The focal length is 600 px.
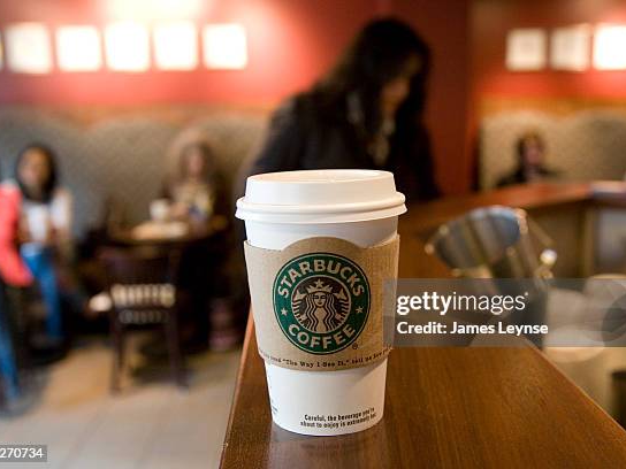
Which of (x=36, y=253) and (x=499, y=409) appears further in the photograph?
(x=36, y=253)

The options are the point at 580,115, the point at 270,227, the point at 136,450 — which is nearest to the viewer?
the point at 270,227

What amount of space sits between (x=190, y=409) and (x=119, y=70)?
3.50 m

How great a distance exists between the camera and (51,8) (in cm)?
560

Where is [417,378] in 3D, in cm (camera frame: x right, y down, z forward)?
(15, 21, 86)

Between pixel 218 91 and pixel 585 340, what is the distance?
4.95 m

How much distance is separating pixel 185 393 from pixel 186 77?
3.16 metres

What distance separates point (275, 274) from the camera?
681 mm

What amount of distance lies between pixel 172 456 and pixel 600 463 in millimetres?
2819

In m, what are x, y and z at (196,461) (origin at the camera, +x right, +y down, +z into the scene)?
(-0.59, 1.15, 3.05)

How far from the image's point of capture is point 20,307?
421 cm

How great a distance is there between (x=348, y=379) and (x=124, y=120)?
5.50 metres

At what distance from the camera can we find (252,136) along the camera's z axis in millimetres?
5745

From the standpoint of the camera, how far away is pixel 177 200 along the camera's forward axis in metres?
5.35

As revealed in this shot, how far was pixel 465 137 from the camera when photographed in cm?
548

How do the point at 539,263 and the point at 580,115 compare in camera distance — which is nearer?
the point at 539,263

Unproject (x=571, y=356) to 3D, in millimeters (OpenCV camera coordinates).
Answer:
(678, 322, 1578)

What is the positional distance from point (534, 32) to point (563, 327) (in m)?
5.88

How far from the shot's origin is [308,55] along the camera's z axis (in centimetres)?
565

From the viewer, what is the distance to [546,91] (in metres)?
6.57

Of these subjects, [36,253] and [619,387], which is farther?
[36,253]

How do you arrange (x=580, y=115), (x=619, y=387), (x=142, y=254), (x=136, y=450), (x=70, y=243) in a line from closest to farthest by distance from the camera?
1. (x=619, y=387)
2. (x=136, y=450)
3. (x=142, y=254)
4. (x=70, y=243)
5. (x=580, y=115)

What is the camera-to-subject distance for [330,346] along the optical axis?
68cm
